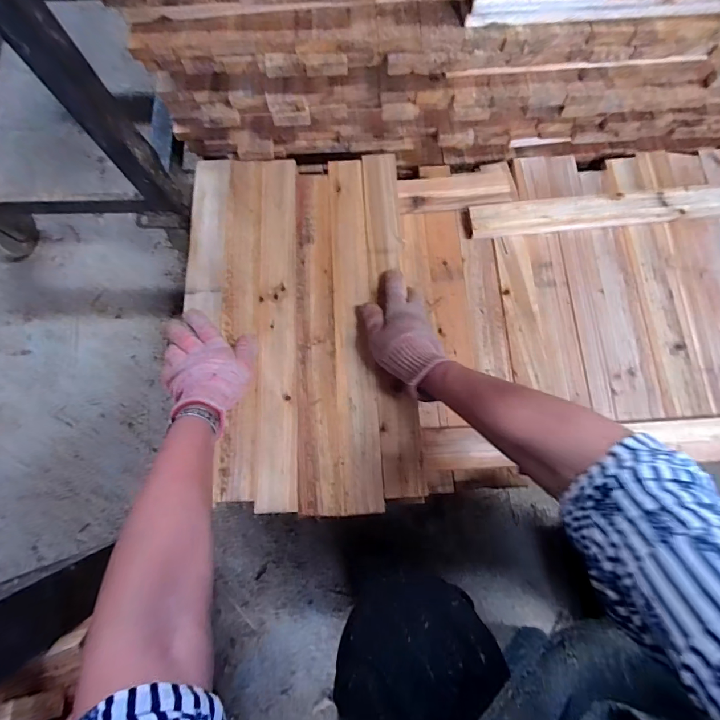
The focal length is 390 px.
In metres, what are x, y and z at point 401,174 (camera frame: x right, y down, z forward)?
(0.072, -0.329, 0.669)

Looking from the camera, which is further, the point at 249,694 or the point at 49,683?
the point at 249,694

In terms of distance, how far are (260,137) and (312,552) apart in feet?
2.281

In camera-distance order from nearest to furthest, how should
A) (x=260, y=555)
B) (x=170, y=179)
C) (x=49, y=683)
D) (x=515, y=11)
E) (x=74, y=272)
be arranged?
(x=49, y=683) < (x=515, y=11) < (x=170, y=179) < (x=260, y=555) < (x=74, y=272)

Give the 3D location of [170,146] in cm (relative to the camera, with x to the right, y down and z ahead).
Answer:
(-32.0, -36.2, 63.0)

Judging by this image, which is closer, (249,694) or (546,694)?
(546,694)

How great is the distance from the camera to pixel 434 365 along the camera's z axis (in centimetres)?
43.1

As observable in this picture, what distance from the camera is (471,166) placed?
2.195 ft

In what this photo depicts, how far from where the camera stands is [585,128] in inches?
23.70

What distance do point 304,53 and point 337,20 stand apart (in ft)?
0.190

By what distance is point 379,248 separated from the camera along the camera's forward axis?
56.2cm

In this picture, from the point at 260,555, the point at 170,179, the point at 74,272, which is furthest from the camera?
the point at 74,272

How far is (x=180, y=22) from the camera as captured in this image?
0.464 metres

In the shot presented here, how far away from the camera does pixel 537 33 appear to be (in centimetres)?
45.7

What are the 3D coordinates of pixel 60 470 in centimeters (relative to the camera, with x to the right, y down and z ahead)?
(-55.9, 20.3, 72.9)

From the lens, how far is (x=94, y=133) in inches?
18.66

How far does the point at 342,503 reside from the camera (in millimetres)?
480

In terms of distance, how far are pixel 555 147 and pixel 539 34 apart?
24.0cm

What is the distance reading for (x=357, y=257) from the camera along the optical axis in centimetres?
55.6

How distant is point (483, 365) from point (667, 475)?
1.096 ft

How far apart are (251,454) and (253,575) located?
0.324m

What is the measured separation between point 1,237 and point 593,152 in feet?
3.684
